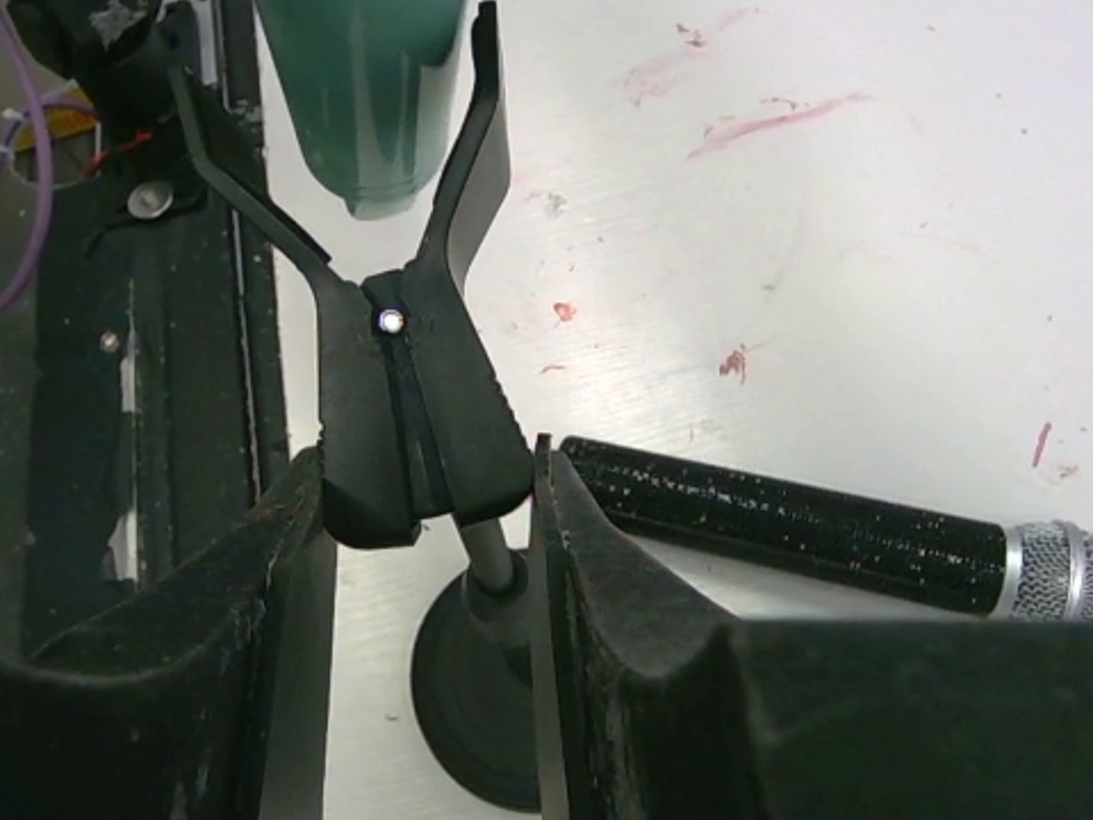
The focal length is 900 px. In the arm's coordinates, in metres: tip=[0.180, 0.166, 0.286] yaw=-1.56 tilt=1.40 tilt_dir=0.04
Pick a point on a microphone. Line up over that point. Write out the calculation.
Microphone: at (952, 563)
Spot straight below the gripper: (438, 471)
Offset right in the picture ≈ 0.159 m
Offset up in the picture ≈ 0.044 m (measured parallel to the ground, though from here the point appears below the landing spot)
Picture right, in the arm's axes = (cos(yaw), sin(yaw)) = (cos(-1.56), sin(-1.56)) = (0.011, -1.000)
Picture up, in the arm's axes = (-sin(yaw), cos(yaw)) = (1.000, 0.011)
Move = offset right × picture right + offset up × picture up = 0.159 × (0.011, -1.000) + 0.044 × (1.000, 0.011) = (0.046, -0.159) m
Target = tip + move = (0.180, 0.166) + (0.046, -0.159) = (0.226, 0.007) m
Distance to move = √(0.046² + (-0.159)²) = 0.166 m
Lined up to begin with (within 0.02 m)? 0.166 ≥ 0.02, so no
